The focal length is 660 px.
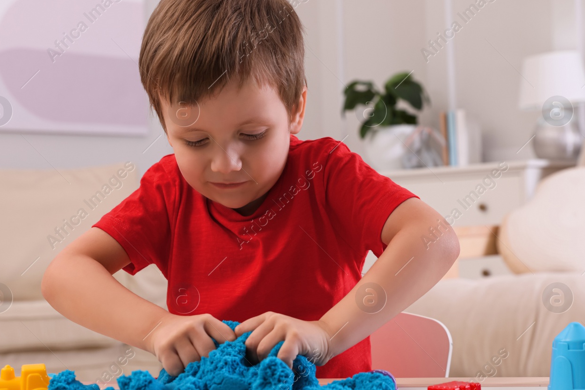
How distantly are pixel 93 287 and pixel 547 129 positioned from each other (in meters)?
2.34

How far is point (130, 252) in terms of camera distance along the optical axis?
2.72ft

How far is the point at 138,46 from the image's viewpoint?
3073 mm

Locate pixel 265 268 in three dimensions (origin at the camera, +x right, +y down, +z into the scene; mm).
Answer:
(-33, 91, 820)

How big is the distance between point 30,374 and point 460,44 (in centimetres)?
303

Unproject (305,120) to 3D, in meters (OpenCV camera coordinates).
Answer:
(0.07, -0.39, 3.52)

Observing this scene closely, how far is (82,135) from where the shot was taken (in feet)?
9.57

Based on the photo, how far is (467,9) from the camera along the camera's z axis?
325 centimetres

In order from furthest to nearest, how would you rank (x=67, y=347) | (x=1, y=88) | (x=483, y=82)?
(x=483, y=82)
(x=1, y=88)
(x=67, y=347)

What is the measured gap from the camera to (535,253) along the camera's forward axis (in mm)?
1844

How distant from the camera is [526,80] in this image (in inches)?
110

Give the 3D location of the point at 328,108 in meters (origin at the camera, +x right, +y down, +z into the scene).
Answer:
(0.19, -0.48, 3.64)

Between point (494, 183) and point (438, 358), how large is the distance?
1947 mm

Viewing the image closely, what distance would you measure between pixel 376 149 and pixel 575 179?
3.90 feet

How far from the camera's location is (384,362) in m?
0.90

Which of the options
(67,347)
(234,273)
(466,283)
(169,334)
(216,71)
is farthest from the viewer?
(67,347)

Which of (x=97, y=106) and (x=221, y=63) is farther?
(x=97, y=106)

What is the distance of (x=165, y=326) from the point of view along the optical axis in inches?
23.6

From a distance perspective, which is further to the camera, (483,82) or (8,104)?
(483,82)

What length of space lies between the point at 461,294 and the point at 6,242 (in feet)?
5.73

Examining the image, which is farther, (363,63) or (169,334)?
(363,63)

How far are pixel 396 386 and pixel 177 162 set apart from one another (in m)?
0.40

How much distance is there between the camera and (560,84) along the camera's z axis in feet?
8.79
